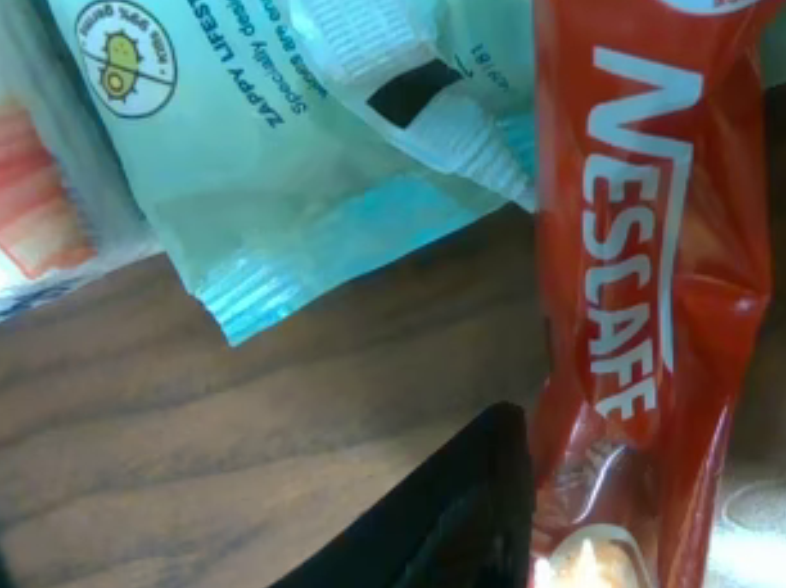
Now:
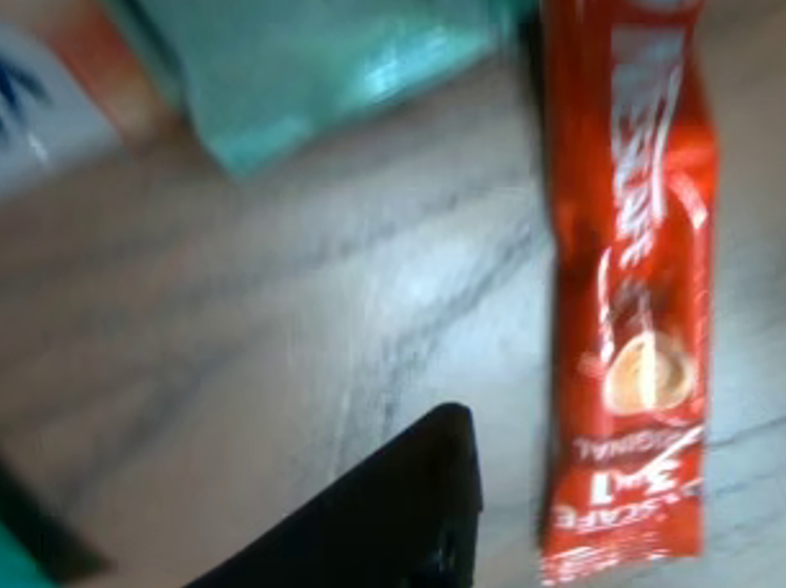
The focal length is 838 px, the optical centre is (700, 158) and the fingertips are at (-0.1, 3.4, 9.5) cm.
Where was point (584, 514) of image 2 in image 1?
out of view
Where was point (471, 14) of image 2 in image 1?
[471, 146]
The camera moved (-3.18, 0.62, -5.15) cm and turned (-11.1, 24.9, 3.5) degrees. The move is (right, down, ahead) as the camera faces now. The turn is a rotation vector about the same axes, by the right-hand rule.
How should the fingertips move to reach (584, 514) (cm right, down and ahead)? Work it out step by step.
Same point in image 1: out of view, so can't triangulate
Depth by eye ≈ 16.4 cm
Right of the camera = (x - centre x) × depth / focal length = (584 - 700) × 16.4 / 838 = -2.3 cm
Down from the camera = (y - centre y) × depth / focal length = (514 - 158) × 16.4 / 838 = 7.0 cm
From the fingertips = (right, down, depth) - fingertips = (-2.3, 7.0, 16.4) - (-0.1, 3.4, 9.5) = (-2.2, 3.6, 6.9) cm
Is that point where the fingertips would close? no
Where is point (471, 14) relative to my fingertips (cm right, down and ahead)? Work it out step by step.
Same point in image 1: (471, 146)
Lens distortion: small
With the camera's turn undone = (471, 146) rotated by (11.1, -24.9, -3.5) degrees = (-28, -15)
Shift in x = -28 - 471 = -499 px
Pixels from centre = -28 - 700 = -728 px
Depth = (focal length × move right - pixels from centre × move ahead) / shift = (838 × (-3.18) - (-728) × (-5.15)) / (-499) = (-2664.84 - 3749.2) / (-499) = -6414.04 / (-499) = 12.9 cm
Right of the camera = (x - centre x) × depth / focal length = (471 - 700) × 12.9 / 838 = -3.5 cm
Down from the camera = (y - centre y) × depth / focal length = (14 - 158) × 12.9 / 838 = -2.2 cm
From the fingertips = (right, down, depth) - fingertips = (-3.5, -2.2, 12.9) - (-0.1, 3.4, 9.5) = (-3.4, -5.6, 3.4) cm
Is that point where the fingertips would close? no
